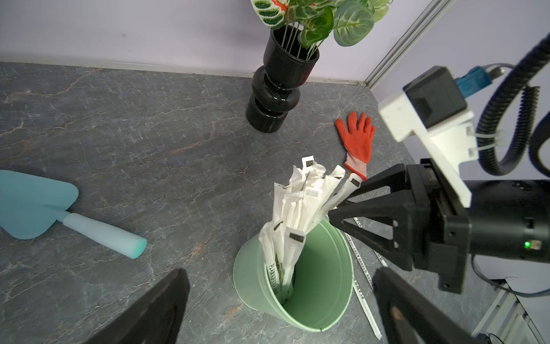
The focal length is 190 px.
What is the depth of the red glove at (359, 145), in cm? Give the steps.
Physical size ≈ 19.6 cm
Edges: (352, 111), (366, 174)
Size in the image = √((366 - 352)² + (174 - 111)²) = 65 px
Distance = focal length × physical size / size in the image = 190 × 19.6 / 65 = 57.3 cm
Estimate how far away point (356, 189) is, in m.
0.185
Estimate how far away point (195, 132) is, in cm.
38.7
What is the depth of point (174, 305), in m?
0.084
